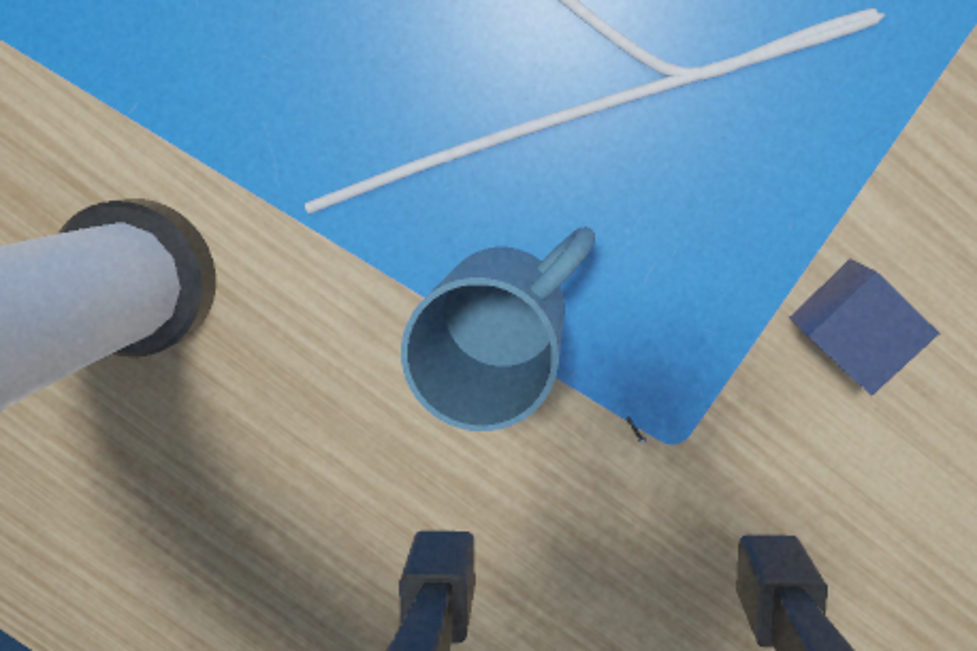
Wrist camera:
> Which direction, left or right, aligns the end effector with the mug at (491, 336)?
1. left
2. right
1.
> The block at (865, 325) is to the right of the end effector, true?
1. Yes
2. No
1.
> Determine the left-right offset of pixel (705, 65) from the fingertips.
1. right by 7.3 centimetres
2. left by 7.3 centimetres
1.
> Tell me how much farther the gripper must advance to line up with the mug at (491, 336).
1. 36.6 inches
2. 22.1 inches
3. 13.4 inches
3.
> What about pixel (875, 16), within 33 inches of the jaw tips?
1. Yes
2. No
1.
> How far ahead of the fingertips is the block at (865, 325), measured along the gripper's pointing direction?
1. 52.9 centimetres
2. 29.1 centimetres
2.
